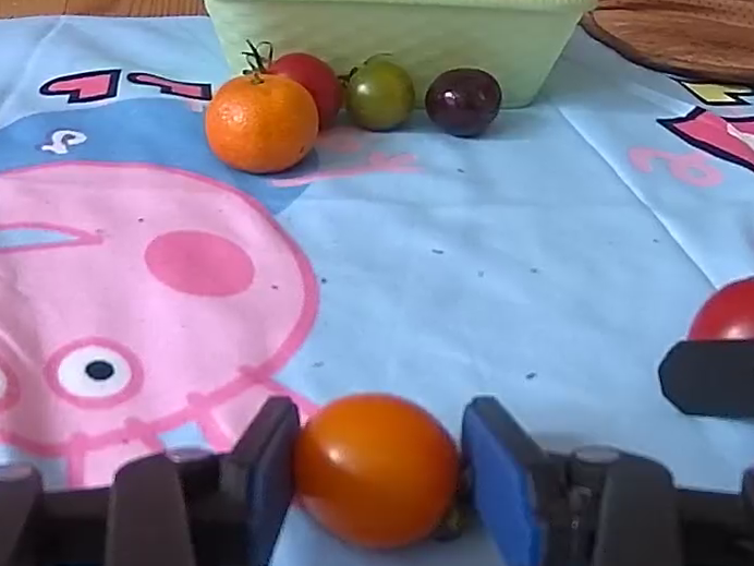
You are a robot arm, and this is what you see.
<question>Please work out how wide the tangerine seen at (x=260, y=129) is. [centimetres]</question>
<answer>~3.9cm</answer>
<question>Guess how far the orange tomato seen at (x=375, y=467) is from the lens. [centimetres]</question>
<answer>~13.6cm</answer>
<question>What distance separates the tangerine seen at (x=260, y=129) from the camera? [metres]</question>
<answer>~0.260m</answer>
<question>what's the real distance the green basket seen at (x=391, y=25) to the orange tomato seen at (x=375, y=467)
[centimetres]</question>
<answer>~20.7cm</answer>
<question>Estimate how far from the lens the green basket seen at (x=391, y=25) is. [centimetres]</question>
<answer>~30.5cm</answer>
